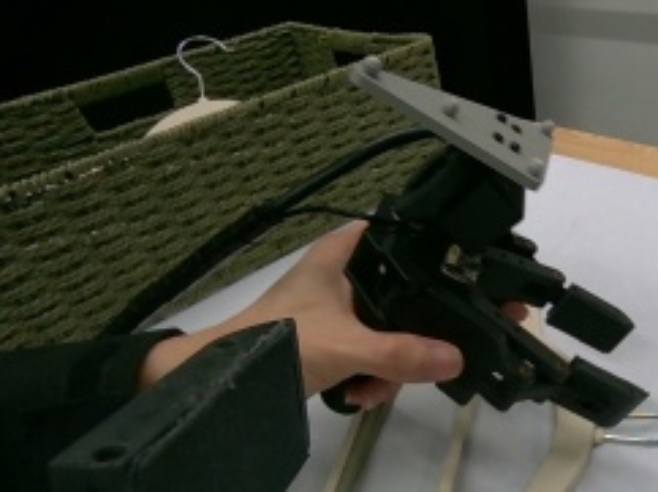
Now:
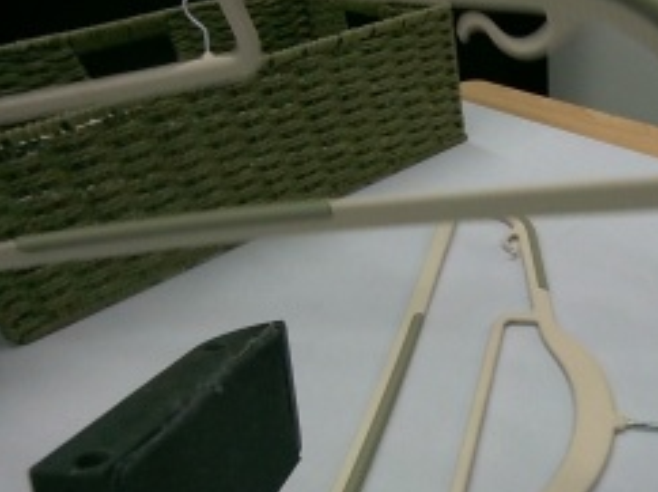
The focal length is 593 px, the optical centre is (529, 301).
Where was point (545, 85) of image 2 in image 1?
[531, 110]
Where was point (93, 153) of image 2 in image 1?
[96, 199]
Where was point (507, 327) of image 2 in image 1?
hidden
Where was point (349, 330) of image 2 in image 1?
hidden
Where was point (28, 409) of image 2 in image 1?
hidden
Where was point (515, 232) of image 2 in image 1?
hidden
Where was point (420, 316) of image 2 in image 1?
hidden
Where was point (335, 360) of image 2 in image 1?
hidden
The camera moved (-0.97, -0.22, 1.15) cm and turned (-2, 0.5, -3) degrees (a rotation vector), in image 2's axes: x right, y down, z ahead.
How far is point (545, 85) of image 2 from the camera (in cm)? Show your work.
In image 1: (531, 110)
Lens distortion: small
With the camera's turn undone = (531, 110) rotated by (2, -0.5, 3) degrees = (536, 87)
Disparity in x = 536 - 545 = -9 px, too small to triangulate
Depth by eye ≈ 181.3 cm
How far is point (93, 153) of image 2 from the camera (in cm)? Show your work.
In image 1: (96, 199)
Lens distortion: small
With the camera's turn undone = (96, 199) rotated by (2, -0.5, 3) degrees = (91, 154)
Disparity in x = 91 - 93 = -2 px, too small to triangulate
Depth by eye ≈ 35.1 cm
